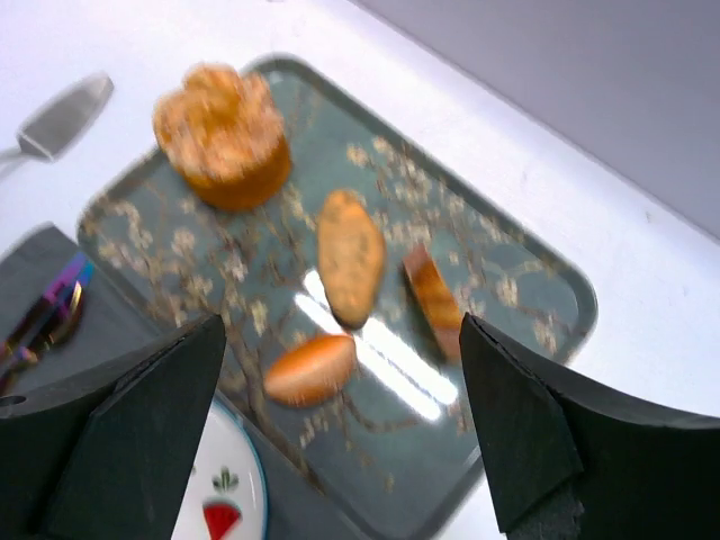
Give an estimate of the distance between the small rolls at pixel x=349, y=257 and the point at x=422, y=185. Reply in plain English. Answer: My estimate is 12.8 centimeters.
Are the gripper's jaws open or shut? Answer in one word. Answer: Open
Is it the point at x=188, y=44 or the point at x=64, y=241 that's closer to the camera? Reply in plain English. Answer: Going with the point at x=64, y=241.
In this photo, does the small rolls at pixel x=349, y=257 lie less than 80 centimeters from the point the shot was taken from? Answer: yes
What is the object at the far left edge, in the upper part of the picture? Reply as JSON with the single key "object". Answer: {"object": "metal spatula or server"}
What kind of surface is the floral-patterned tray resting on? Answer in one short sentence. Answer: The tray is on a plain white surface, with a dark grey mat beside it.
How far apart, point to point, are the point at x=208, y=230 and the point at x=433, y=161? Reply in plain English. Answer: Close to 24.4 centimeters.
